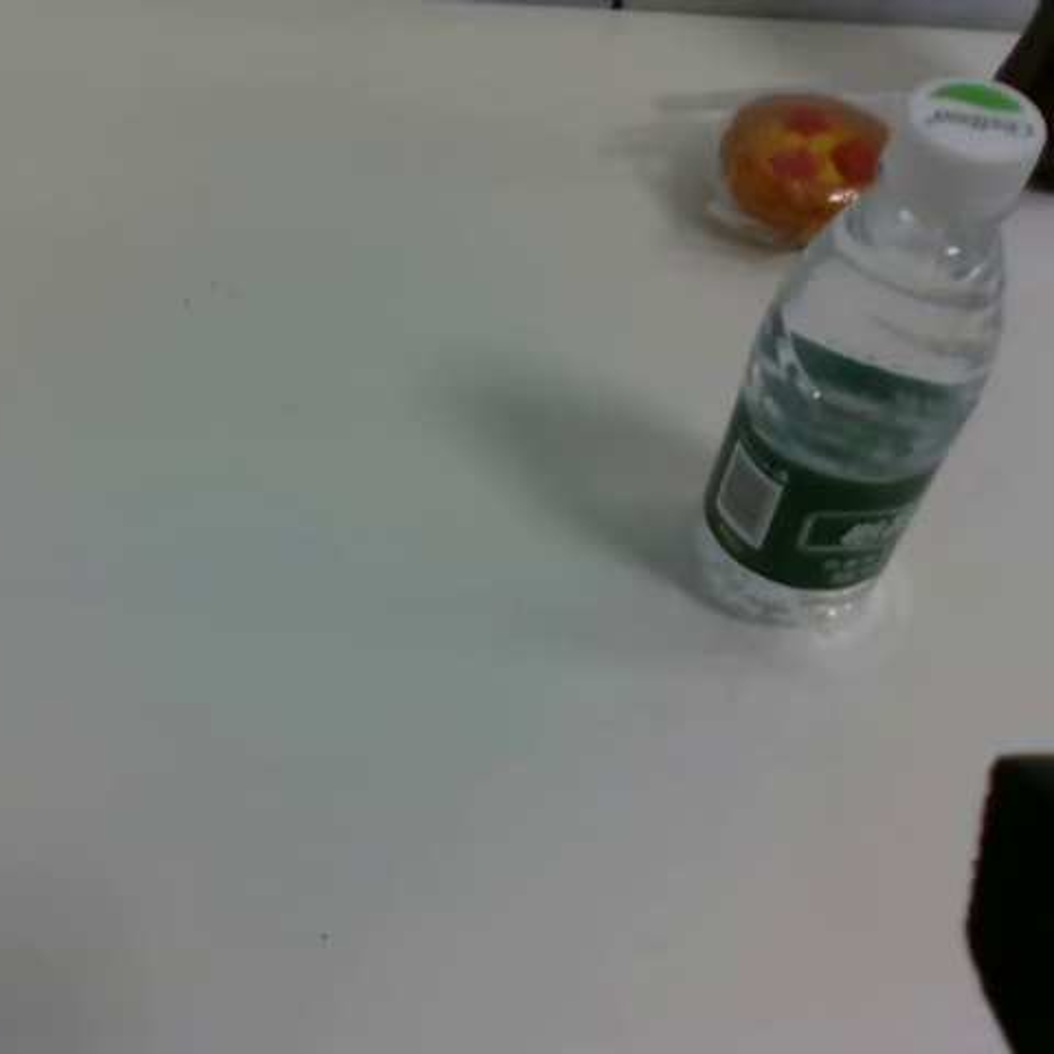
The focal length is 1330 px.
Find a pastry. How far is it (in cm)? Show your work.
Position in the image: (795, 161)
Edge pixels: (738, 211), (847, 103)
Size in pixels = √((847 - 738)² + (211 - 103)²) = 153 px
Actual size ≈ 6.2 cm
Distance from the camera = focal length × actual size / size in pixels = 1330 × 6.2 / 153 = 53.9 cm
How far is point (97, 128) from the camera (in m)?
0.583
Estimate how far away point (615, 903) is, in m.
0.369
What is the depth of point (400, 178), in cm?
56.3
